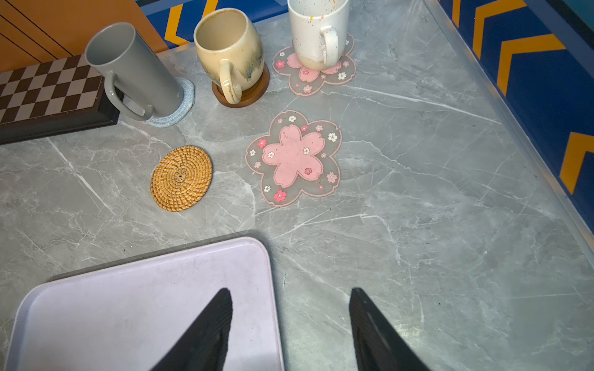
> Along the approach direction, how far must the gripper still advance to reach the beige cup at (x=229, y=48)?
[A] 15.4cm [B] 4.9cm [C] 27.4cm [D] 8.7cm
[C]
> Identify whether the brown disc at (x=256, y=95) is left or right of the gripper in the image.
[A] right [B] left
[B]
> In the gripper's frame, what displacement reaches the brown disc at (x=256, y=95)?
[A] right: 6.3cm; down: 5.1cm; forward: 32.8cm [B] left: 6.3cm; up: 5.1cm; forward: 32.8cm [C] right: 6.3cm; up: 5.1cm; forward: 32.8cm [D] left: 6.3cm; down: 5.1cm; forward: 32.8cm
[B]
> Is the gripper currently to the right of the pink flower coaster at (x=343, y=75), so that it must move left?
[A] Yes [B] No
[B]
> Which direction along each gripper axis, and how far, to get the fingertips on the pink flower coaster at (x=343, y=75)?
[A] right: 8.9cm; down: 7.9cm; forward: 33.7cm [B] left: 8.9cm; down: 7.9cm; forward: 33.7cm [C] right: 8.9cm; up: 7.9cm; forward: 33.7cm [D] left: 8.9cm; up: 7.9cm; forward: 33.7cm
[C]
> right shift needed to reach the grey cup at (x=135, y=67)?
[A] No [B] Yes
[A]
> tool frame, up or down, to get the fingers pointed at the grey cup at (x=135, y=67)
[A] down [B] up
[B]
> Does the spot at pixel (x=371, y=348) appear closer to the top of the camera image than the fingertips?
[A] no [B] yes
[A]
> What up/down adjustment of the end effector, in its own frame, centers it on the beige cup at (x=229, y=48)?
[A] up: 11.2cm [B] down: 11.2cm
[A]
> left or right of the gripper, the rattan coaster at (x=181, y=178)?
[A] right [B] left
[B]
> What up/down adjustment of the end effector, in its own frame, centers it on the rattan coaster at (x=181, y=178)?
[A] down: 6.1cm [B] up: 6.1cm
[A]
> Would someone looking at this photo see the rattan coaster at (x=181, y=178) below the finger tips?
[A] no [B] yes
[A]
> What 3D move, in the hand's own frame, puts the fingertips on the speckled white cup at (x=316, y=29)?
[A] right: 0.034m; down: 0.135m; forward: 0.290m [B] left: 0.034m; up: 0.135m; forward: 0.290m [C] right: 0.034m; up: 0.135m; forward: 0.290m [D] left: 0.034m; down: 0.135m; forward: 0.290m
[C]
